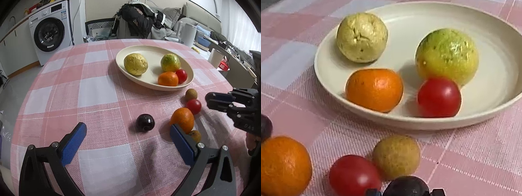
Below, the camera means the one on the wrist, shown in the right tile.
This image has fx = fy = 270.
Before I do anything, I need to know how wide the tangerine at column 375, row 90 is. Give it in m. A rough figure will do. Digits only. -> 0.04
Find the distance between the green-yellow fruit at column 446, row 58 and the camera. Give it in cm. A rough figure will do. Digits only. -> 19
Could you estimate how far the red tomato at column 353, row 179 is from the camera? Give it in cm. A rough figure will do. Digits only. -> 15
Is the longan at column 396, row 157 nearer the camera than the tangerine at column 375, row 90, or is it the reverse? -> longan
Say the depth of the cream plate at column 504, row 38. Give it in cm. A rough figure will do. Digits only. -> 26
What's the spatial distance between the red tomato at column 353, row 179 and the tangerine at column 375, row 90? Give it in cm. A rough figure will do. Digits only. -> 7
